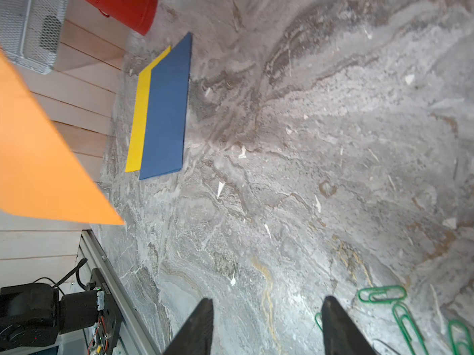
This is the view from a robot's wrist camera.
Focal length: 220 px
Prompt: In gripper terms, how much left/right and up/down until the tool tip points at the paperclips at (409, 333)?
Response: 8.0 centimetres to the right and 4.2 centimetres down.

